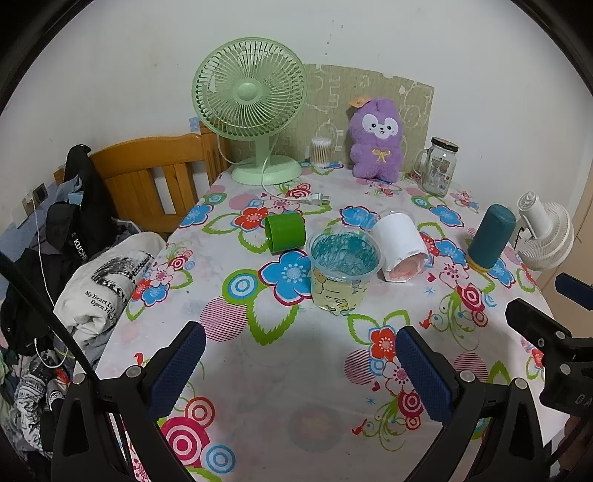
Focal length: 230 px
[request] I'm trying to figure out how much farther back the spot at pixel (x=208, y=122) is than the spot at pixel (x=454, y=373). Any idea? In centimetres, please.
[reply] 29.6
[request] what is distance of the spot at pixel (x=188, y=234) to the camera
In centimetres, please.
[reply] 35.2
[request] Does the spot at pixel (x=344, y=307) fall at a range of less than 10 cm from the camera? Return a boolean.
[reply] false
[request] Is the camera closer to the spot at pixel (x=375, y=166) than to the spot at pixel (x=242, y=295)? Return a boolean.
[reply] false
